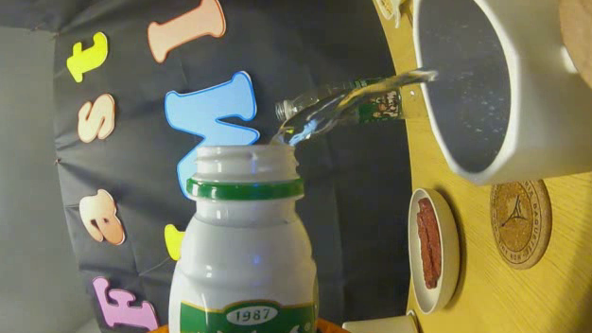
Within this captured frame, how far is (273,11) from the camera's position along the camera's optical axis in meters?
0.762

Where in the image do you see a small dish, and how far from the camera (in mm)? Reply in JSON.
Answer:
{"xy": [434, 249], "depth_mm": 359}

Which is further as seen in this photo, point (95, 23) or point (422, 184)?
point (95, 23)

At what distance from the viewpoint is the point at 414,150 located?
1.804 feet

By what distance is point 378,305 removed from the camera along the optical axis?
69.4 cm

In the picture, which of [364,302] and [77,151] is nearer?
[364,302]

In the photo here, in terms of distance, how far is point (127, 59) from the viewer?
91.1 cm

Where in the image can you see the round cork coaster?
[521, 222]

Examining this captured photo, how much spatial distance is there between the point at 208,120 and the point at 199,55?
0.775ft

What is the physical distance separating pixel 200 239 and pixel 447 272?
30.3cm

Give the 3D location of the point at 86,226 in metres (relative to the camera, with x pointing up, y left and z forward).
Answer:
(-0.251, 0.807, 0.983)

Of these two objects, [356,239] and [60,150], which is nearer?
[356,239]

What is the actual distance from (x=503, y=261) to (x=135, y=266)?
41.64 inches

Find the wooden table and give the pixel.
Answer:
(583, 301)

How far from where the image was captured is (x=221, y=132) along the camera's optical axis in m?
0.816

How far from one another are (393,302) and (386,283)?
0.215 feet

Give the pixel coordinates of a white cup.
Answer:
(535, 102)

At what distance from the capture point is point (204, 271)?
0.084 meters

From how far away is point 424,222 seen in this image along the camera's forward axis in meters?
0.415

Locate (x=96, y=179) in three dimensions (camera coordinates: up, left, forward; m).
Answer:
(-0.036, 0.713, 0.956)

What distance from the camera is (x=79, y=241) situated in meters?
0.999
